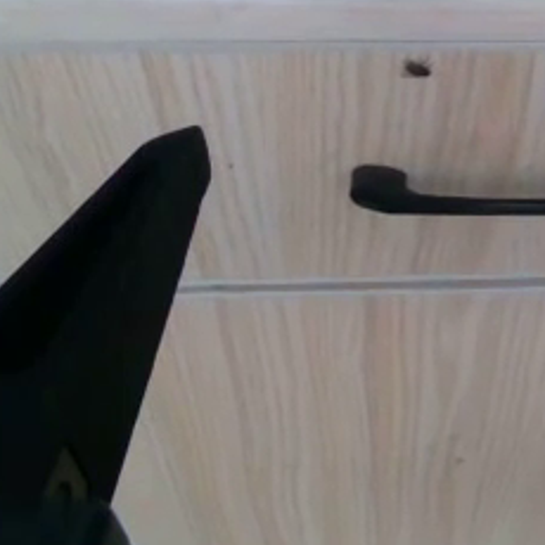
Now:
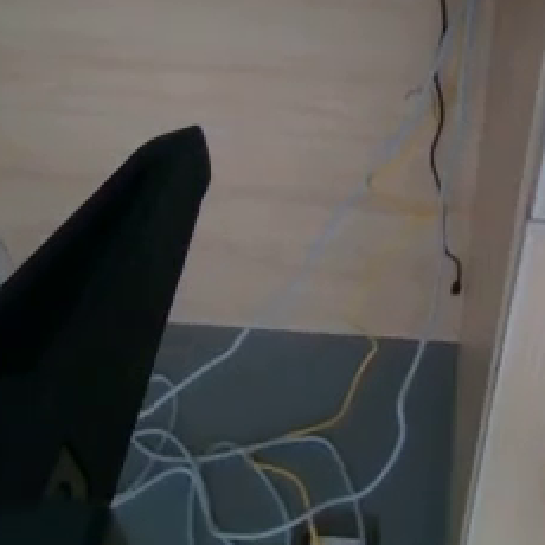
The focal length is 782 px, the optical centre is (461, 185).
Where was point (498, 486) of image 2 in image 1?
out of view
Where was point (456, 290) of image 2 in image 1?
hidden
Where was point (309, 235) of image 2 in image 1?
hidden
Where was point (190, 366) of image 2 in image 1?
out of view
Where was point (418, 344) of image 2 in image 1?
hidden
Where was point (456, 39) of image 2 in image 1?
hidden
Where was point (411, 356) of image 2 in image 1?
hidden
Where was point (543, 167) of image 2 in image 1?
out of view
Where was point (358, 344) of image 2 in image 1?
hidden
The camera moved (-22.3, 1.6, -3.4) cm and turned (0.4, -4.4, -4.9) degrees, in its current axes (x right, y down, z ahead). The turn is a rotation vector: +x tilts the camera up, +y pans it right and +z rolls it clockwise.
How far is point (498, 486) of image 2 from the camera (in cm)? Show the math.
In image 1: out of view, so can't triangulate
Depth ≈ 60.2 cm
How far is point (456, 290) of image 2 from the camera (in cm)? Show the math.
In image 1: hidden, so can't triangulate
Depth ≈ 116.6 cm
